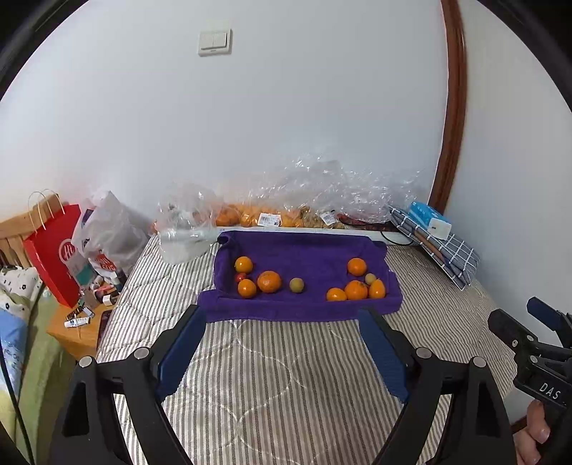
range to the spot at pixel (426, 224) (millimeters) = 536
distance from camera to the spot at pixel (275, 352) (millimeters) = 297
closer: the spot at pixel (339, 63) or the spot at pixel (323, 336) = spot at pixel (323, 336)
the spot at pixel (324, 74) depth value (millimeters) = 455
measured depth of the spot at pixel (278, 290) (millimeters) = 397
